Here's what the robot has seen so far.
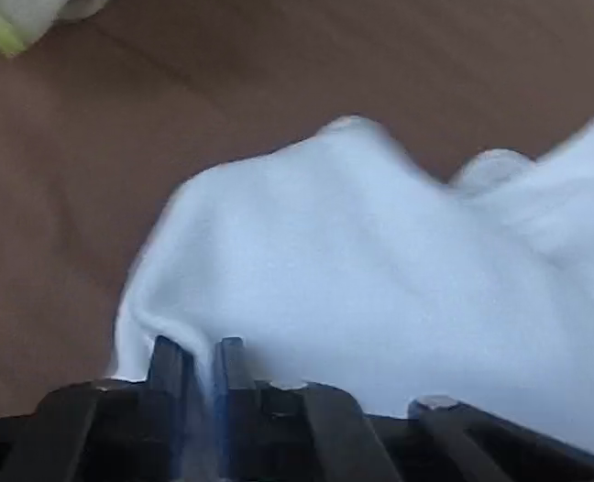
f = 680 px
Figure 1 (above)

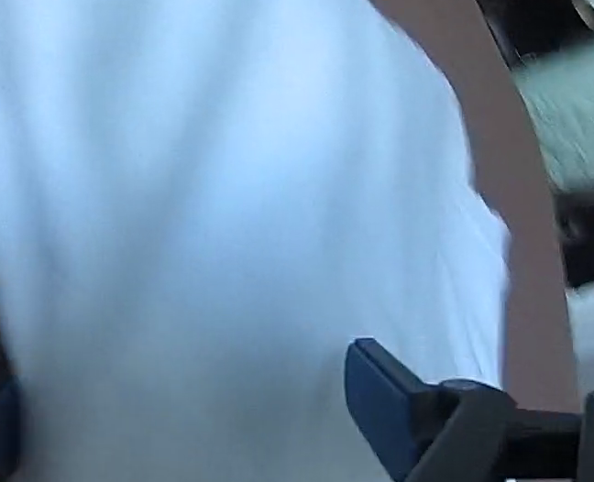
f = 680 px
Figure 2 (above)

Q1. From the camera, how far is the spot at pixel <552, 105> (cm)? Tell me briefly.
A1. The camera is 127.3 centimeters from the spot at pixel <552, 105>.

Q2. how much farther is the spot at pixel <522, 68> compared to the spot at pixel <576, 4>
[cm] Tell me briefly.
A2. 25.1 centimeters, approximately.

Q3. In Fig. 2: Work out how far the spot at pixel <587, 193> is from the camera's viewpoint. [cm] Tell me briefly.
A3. Maybe 179.0 centimeters.

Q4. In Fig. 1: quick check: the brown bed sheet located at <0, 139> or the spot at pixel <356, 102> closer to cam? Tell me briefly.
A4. Should be the brown bed sheet located at <0, 139>.

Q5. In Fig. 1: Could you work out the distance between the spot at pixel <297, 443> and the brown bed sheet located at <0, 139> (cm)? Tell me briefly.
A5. Close to 12.2 centimeters.

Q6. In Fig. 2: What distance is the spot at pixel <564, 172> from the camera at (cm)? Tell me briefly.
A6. That's 139.8 centimeters.

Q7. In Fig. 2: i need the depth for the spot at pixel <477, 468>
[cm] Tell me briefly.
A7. Roughly 8.3 centimeters.

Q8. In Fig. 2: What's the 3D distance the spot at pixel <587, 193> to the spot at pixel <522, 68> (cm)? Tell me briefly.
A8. It comes to 65.4 centimeters.

